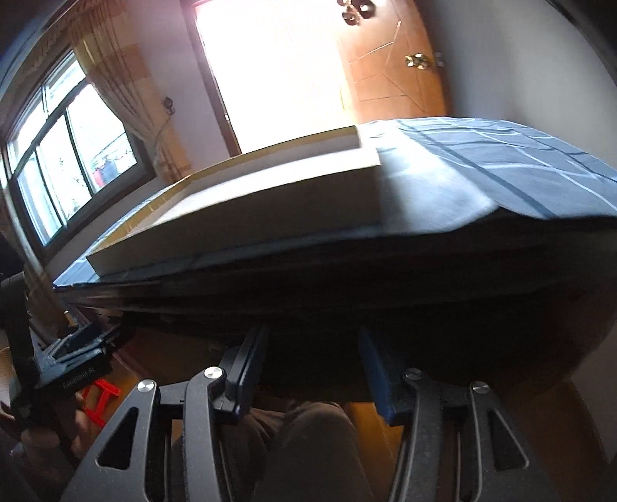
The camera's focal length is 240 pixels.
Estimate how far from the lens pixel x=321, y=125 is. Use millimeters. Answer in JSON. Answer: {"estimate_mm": 2175}
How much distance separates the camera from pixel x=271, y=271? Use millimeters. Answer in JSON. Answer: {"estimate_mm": 105}
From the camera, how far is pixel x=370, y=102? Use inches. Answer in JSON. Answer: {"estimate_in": 35.5}
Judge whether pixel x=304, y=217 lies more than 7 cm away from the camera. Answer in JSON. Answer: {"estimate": true}
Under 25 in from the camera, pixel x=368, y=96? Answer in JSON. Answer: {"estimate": false}
